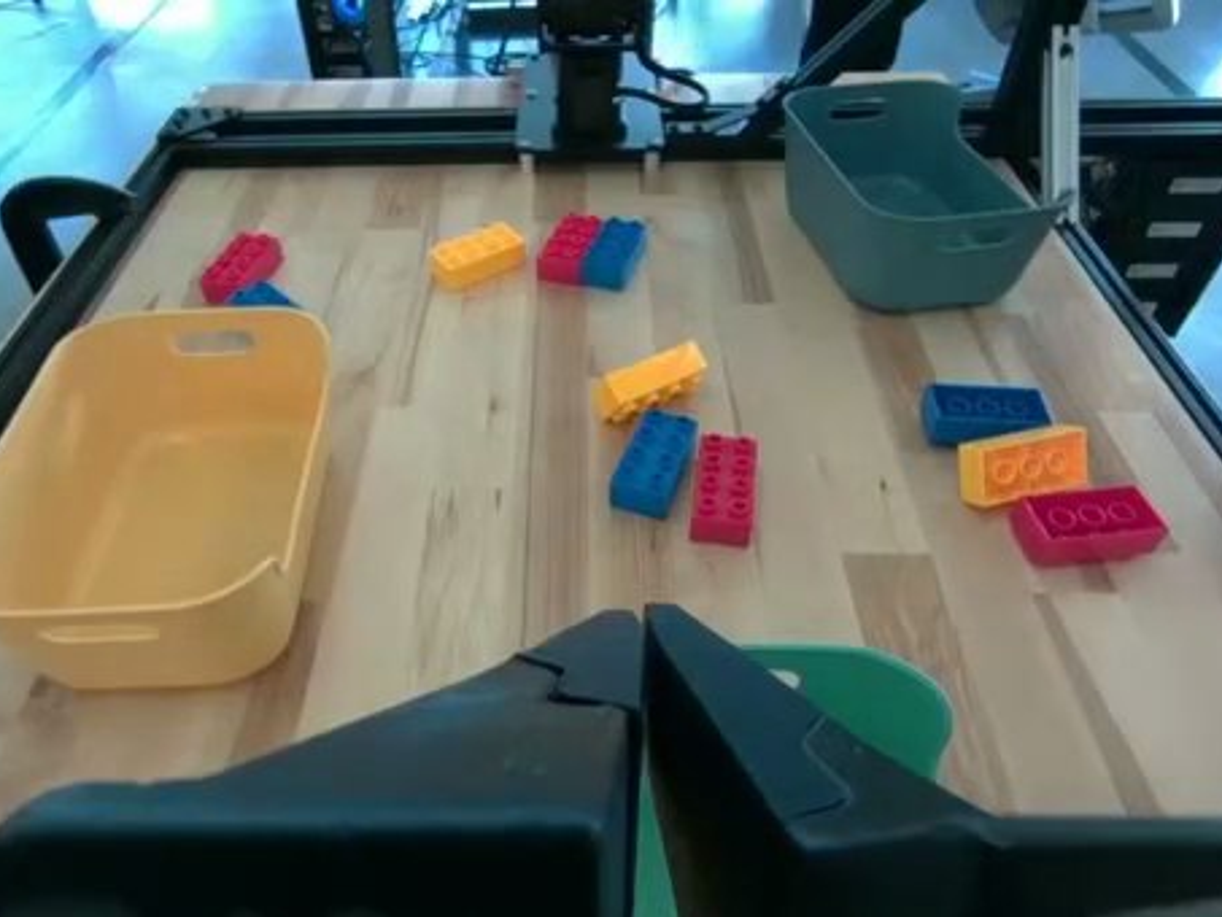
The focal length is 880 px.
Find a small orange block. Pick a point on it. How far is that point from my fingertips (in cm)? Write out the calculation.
Where the fingertips would meet: at (637, 645), depth ≈ 11.0 cm
Small orange block: at (1029, 462), depth ≈ 46.1 cm
Forward = object depth - fingertip depth = 46.1 - 11.0 = 35.1 cm
Right of the fingertips ≈ 24.1 cm
Down from the fingertips ≈ -3.5 cm
Straight-line distance = √(forward² + right² + down²) = √(35.1² + 24.1² + (-3.5)²) = 42.7 cm
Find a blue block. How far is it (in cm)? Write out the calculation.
Pixel: (969, 413)
Opposite edges: (921, 415), (1050, 415)
Size in the image = 1050 - 921 = 129 px
Actual size ≈ 7.3 cm
Depth = focal length × actual size / size in the image = 880 × 7.3 / 129 = 49.8 cm
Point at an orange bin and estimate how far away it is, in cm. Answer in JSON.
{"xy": [120, 556], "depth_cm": 45.1}
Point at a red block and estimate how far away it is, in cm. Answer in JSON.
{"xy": [724, 511], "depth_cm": 44.7}
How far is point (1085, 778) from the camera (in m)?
0.363
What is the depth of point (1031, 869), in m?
0.035
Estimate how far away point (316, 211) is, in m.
0.701
